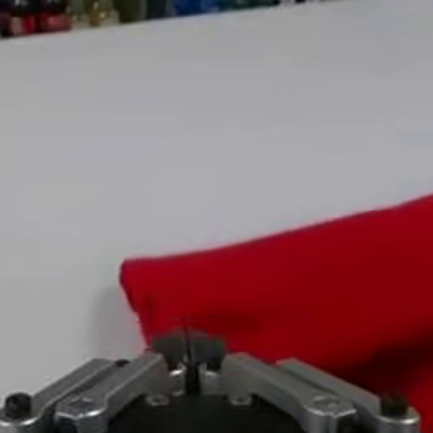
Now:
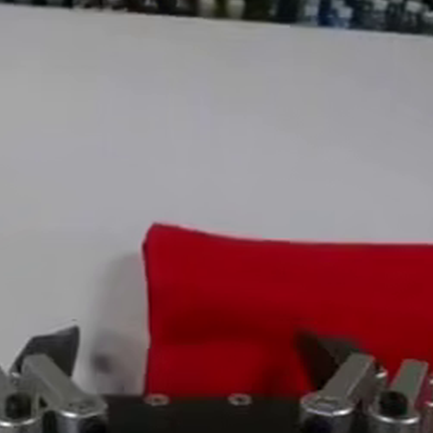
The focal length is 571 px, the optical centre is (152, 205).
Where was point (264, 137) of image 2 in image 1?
[187, 138]
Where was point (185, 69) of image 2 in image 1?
[94, 85]
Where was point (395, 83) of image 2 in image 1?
[284, 57]
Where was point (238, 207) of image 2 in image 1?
[185, 213]
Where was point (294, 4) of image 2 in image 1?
out of view
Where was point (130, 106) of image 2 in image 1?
[55, 135]
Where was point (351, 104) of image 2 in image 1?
[251, 87]
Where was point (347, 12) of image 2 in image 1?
out of view
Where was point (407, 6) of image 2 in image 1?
out of view
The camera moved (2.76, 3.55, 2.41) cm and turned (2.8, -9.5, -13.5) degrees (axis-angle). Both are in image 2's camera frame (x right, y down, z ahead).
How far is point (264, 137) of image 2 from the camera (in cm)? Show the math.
Match in image 1: (187, 138)
Lens distortion: small
Corrected for the turn = (187, 138) rotated by (-2.8, 9.5, 13.5) degrees = (295, 186)
Shift in y = 186 - 137 = 49 px
Pixels from centre = 186 - 205 = -19 px
Depth = (focal length * move down - pixels from centre * move ahead) / shift = (571 * 3.55 - (-19) * 2.41) / 49 = (2027.05 - (-45.79)) / 49 = 2072.84 / 49 = 42.3 cm
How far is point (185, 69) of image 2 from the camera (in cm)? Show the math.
Match in image 1: (94, 85)
Lens distortion: small
Corrected for the turn = (94, 85) rotated by (-2.8, 9.5, 13.5) degrees = (214, 115)
Shift in y = 115 - 69 = 46 px
Pixels from centre = 115 - 205 = -90 px
Depth = (focal length * move down - pixels from centre * move ahead) / shift = (571 * 3.55 - (-90) * 2.41) / 46 = (2027.05 - (-216.9)) / 46 = 2243.95 / 46 = 48.8 cm
